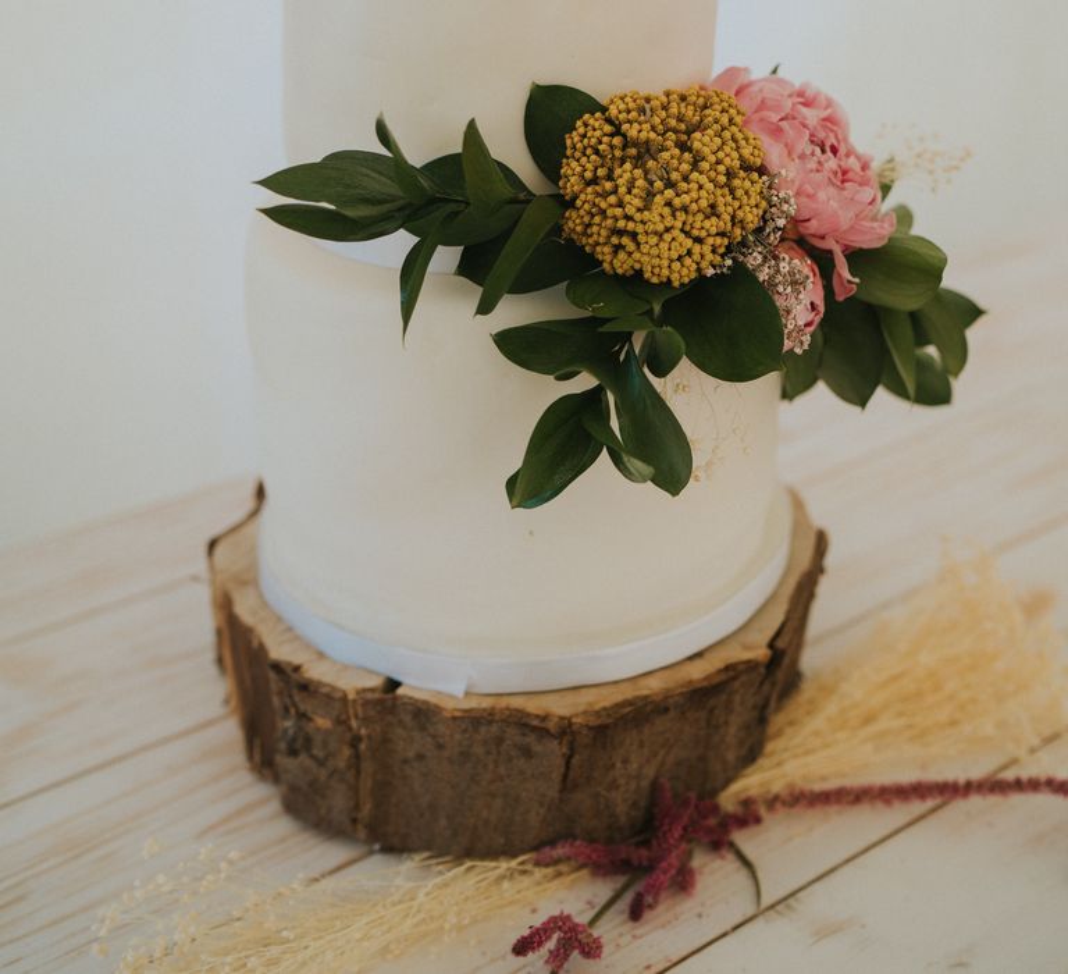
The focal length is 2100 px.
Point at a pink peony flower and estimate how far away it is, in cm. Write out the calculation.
Pixel: (814, 166)
Endpoints: (747, 68), (855, 288)
Size in pixels = √((855 - 747)² + (288 - 68)²) = 245 px
Actual size ≈ 11.2 cm
Distance from the camera = focal length × actual size / size in pixels = 2100 × 11.2 / 245 = 96.0 cm
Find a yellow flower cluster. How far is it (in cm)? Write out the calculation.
Pixel: (662, 182)
Endpoints: (562, 223), (759, 144)
Size in pixels = √((759 - 562)² + (223 - 144)²) = 212 px
Actual size ≈ 9.3 cm
Distance from the camera = focal length × actual size / size in pixels = 2100 × 9.3 / 212 = 92.1 cm
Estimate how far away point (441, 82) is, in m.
0.935
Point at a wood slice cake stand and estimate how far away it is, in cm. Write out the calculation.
Pixel: (497, 738)
Endpoints: (242, 729), (768, 717)
Size in pixels = √((768 - 242)² + (729 - 717)²) = 526 px
Actual size ≈ 26.3 cm
Distance from the camera = focal length × actual size / size in pixels = 2100 × 26.3 / 526 = 105.0 cm
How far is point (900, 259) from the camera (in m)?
1.009
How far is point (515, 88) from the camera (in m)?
0.938
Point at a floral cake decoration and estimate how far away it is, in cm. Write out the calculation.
Pixel: (666, 258)
Endpoints: (266, 208), (978, 308)
Size in pixels = √((978 - 266)² + (308 - 208)²) = 719 px
Actual size ≈ 31.9 cm
Distance from the camera = focal length × actual size / size in pixels = 2100 × 31.9 / 719 = 93.2 cm
